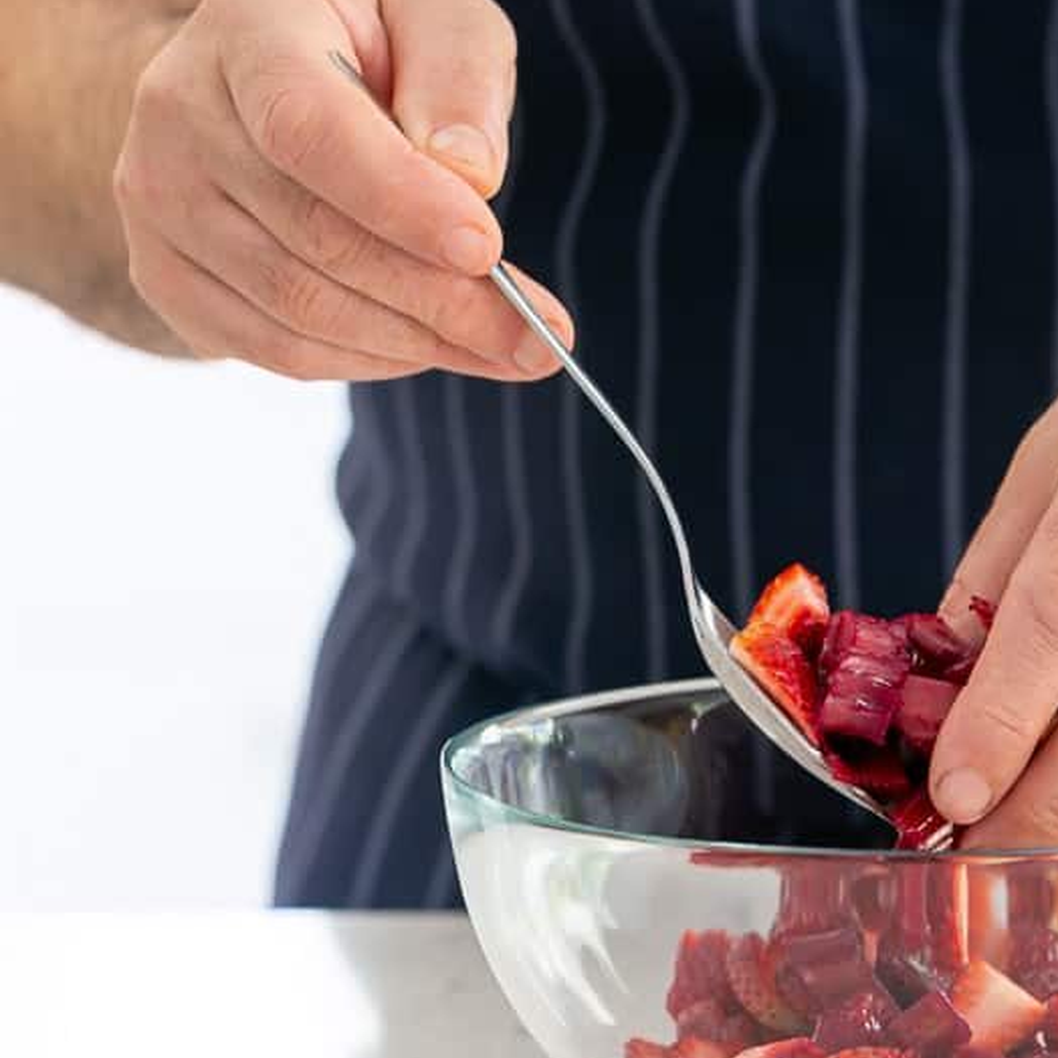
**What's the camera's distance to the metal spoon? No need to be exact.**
95cm

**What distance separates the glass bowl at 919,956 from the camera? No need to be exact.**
86cm

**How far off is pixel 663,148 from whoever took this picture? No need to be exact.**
120cm

